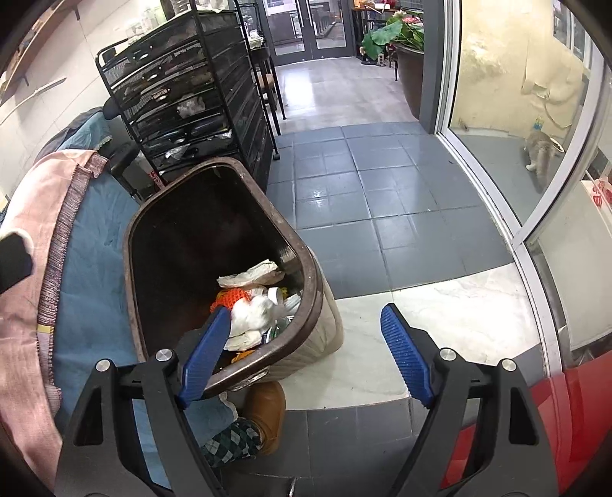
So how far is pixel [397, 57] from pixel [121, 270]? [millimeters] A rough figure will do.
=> 1971mm
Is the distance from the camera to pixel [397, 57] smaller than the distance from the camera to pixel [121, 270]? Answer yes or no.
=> No
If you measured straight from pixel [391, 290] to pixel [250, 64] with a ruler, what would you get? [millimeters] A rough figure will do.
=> 999mm
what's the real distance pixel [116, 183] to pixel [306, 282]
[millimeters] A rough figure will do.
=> 505mm
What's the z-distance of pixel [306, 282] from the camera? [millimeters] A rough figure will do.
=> 190mm
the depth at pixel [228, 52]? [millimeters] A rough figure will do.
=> 483mm
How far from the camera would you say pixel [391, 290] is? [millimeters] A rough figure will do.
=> 706mm
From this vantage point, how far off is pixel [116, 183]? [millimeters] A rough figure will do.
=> 388mm
